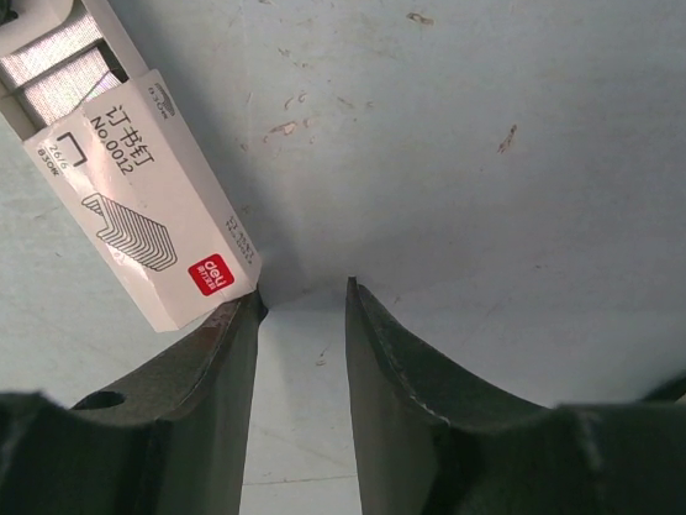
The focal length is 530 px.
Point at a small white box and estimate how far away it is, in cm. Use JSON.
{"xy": [88, 108], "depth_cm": 10.6}
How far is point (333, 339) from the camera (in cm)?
16.0
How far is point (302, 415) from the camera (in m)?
0.174
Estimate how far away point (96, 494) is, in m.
0.042
